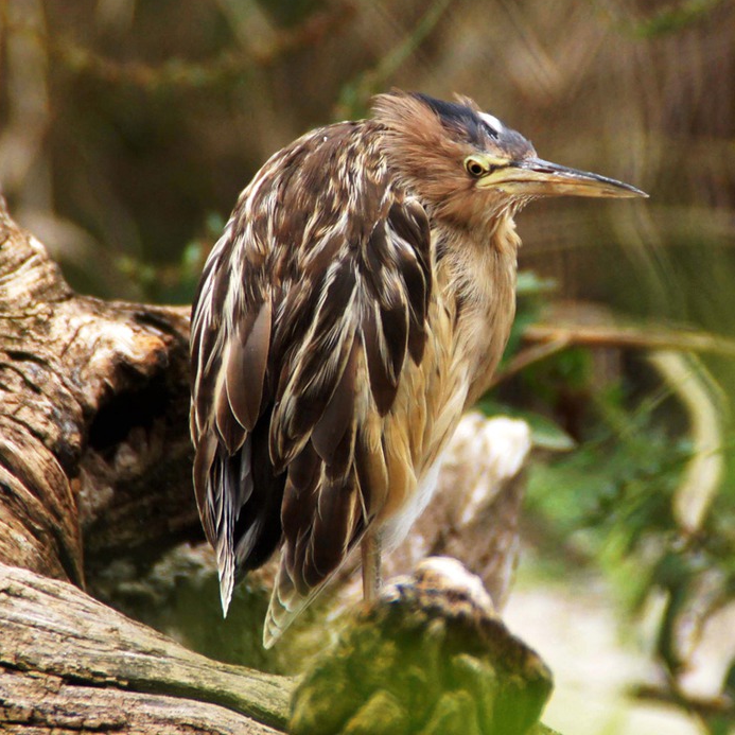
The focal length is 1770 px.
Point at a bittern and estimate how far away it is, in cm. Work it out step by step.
Pixel: (356, 334)
Endpoints: (225, 610), (462, 101)
Span in the image = sqrt((462 - 225)**2 + (610 - 101)**2) = 561 px
True span ~ 20.5 cm
Distance from the camera = focal length * true span / span in the image = 1770 * 20.5 / 561 = 64.7 cm
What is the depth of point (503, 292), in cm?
68.5
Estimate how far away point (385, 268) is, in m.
0.639
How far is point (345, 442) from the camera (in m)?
0.625
